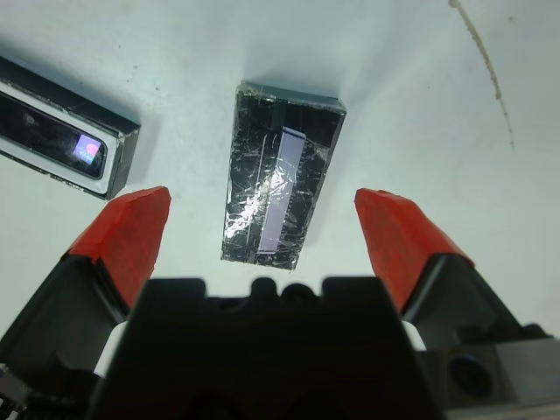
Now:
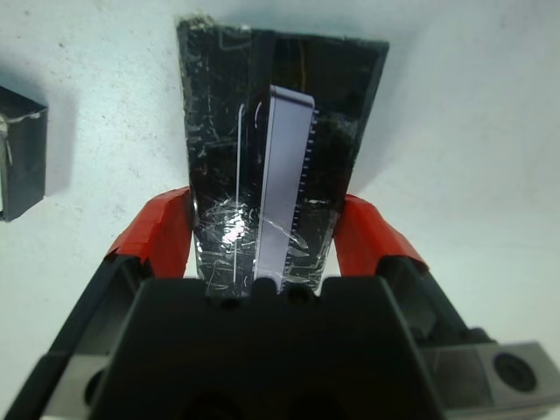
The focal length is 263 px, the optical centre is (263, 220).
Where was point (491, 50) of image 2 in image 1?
[420, 103]
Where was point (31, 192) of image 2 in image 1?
[122, 181]
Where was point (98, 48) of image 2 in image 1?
[181, 93]
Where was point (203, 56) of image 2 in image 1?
[248, 108]
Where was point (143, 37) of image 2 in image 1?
[211, 88]
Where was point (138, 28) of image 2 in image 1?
[209, 83]
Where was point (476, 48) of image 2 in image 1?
[411, 102]
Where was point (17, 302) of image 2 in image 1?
hidden
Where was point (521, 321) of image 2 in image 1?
hidden
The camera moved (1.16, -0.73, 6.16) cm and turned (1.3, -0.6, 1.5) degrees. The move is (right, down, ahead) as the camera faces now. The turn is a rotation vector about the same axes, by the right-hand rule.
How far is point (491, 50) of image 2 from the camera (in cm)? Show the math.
Match in image 1: (420, 103)
Lens distortion: too large to triangulate
Estimated depth ≈ 8.4 cm
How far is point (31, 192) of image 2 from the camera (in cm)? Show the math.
Match in image 1: (122, 181)
Lens distortion: small
Without the rotation = (122, 181) rotated by (-1.3, 0.6, -1.5) degrees = (125, 191)
Shift in x = 125 - 31 = 94 px
Pixels from centre = 125 - 263 = -138 px
Depth = (focal length × move right - pixels from centre × move ahead) / shift = (263 × 1.16 - (-138) × 6.16) / 94 = (305.08 - (-850.08)) / 94 = 1155.16 / 94 = 12.3 cm
